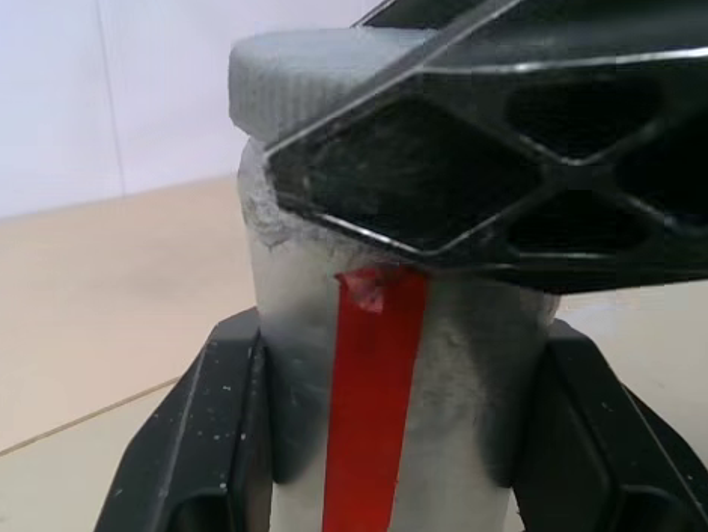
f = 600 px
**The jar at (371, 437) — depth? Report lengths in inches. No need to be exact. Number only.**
3

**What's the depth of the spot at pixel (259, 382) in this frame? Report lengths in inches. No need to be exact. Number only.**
3

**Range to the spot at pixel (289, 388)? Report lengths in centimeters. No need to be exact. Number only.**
8

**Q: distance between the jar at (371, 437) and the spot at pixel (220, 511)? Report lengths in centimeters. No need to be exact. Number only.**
2

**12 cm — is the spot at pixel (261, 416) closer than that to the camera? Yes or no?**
Yes.

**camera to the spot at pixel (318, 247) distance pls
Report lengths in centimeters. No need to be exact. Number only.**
7

